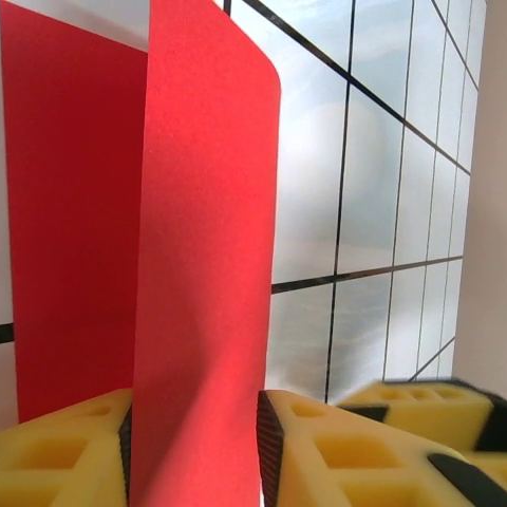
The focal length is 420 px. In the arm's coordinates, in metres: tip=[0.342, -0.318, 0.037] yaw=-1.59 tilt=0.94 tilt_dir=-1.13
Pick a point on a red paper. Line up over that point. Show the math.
Red paper: at (213, 90)
Where the gripper would land: (182, 400)
Gap right in the image ≈ 0.011 m
Gap up in the image ≈ 0.073 m
Image right, in the arm's axes = (cos(yaw), sin(yaw)) = (cos(-1.59), sin(-1.59)) = (-0.019, -1.000)
Image up, in the arm's axes = (-sin(yaw), cos(yaw)) = (1.000, -0.019)
Move = gap right * image right + gap up * image up = 0.011 * (-0.019, -1.000) + 0.073 * (1.000, -0.019) = (0.073, -0.012) m
New position = tip + move = (0.342, -0.318) + (0.073, -0.012) = (0.415, -0.330) m
Distance to move = sqrt(0.073^2 + (-0.012)^2) = 0.074 m
Already lined up (within 0.02 m)? 0.074 >= 0.02, so no
